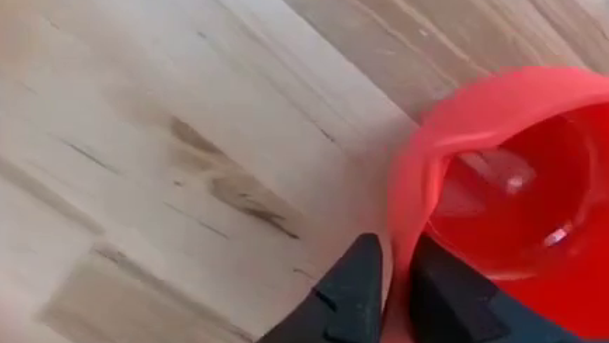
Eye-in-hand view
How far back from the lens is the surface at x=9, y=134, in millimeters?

142 mm

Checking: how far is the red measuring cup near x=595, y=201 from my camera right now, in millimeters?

127 mm

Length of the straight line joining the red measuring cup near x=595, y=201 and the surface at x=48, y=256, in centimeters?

17.2 cm

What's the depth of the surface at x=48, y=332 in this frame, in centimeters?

16.5 cm

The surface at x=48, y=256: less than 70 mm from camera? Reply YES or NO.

NO

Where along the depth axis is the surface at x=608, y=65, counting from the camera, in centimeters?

12.1 cm

